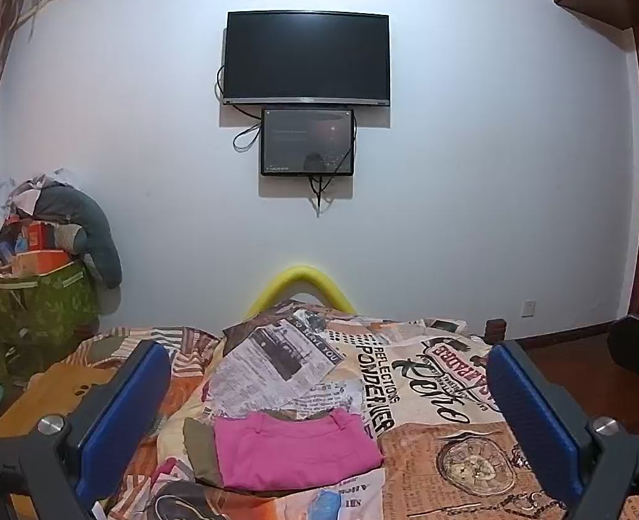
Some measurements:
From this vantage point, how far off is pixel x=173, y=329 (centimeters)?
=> 115.9 centimeters
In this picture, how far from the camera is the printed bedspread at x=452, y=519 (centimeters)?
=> 37.1 centimeters
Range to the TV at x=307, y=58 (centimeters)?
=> 148.9 centimeters
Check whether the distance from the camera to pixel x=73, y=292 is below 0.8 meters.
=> no
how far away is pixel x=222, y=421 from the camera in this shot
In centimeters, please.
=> 64.1 centimeters
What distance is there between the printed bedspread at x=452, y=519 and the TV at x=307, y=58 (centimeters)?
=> 164.7 centimeters
